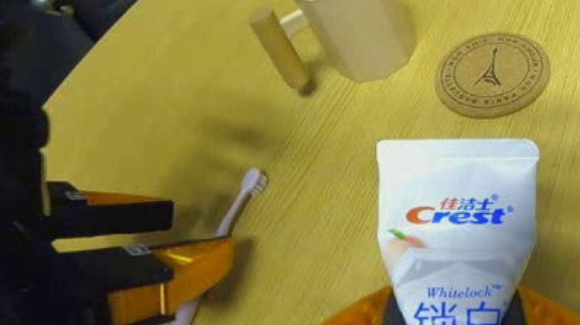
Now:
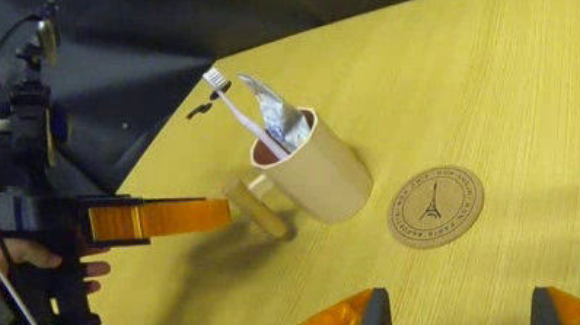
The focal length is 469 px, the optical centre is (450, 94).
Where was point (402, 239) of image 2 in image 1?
[451, 104]
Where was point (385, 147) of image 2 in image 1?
[435, 7]
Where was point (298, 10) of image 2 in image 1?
out of view
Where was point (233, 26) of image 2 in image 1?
out of view
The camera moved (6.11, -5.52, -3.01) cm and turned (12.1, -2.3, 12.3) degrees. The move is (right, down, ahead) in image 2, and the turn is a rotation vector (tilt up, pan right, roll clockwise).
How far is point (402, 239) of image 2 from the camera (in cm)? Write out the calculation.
In image 1: (451, 104)
Lens distortion: too large to triangulate
Estimated depth ≈ 36.2 cm
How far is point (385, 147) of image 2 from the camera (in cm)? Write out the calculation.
In image 1: (435, 7)
Lens distortion: too large to triangulate
Estimated depth ≈ 47.2 cm
